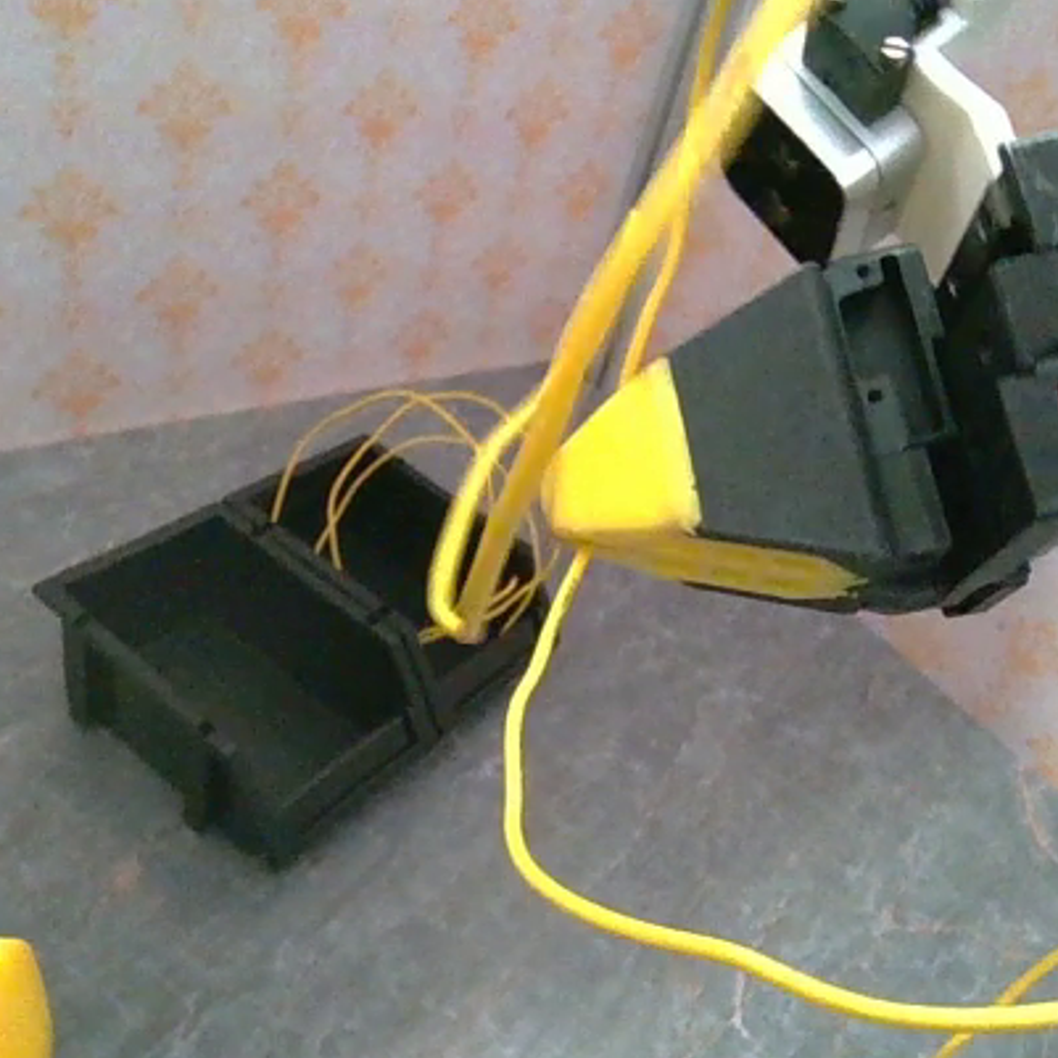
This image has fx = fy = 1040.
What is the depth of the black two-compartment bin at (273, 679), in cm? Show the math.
Physical size: about 24.0 cm
Edge pixels: (132, 748), (447, 496)
Size in pixels = sqrt((447 - 132)^2 + (748 - 496)^2) = 403 px
Distance = focal length * physical size / size in pixels = 1040 * 24.0 / 403 = 61.9 cm
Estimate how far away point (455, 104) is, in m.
0.75
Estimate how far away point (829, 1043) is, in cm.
52.6
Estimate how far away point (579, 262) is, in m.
0.94
